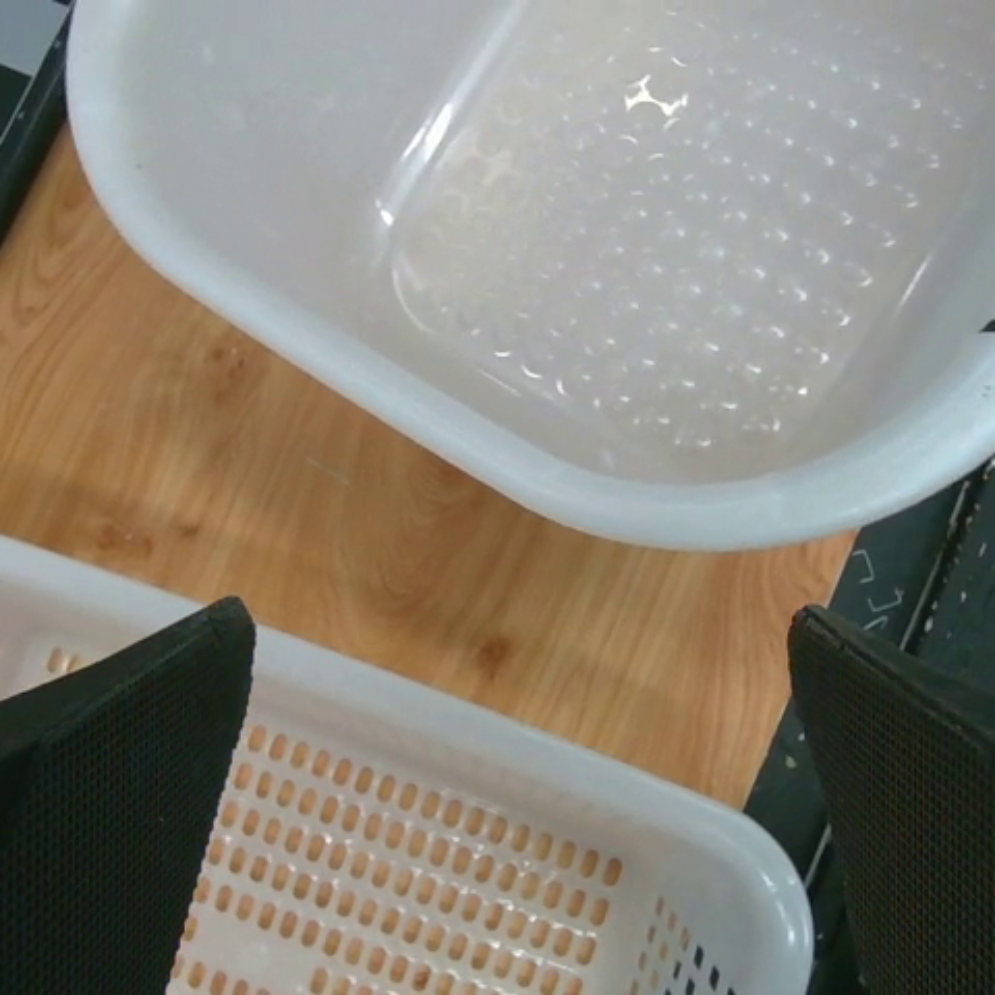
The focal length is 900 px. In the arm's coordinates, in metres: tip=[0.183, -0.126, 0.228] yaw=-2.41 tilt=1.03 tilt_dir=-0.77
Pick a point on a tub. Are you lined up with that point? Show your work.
Tub: at (666, 229)
Going straight down, the gripper lands at: (578, 634)
Offset right in the image ≈ 0.035 m
Offset up in the image ≈ 0.165 m
Image right, in the arm's axes = (cos(yaw), sin(yaw)) = (cos(-2.41), sin(-2.41)) = (-0.744, -0.668)
Image up, in the arm's axes = (-sin(yaw), cos(yaw)) = (0.668, -0.744)
Move = offset right · image right + offset up · image up = 0.035 · (-0.744, -0.668) + 0.165 · (0.668, -0.744) = (0.084, -0.146) m
Goal = tip + move = (0.183, -0.126) + (0.084, -0.146) = (0.267, -0.272) m
Length of the move = √(0.084² + (-0.146)²) = 0.168 m
Lined up (within 0.02 m)? 0.168 ≥ 0.02, so no
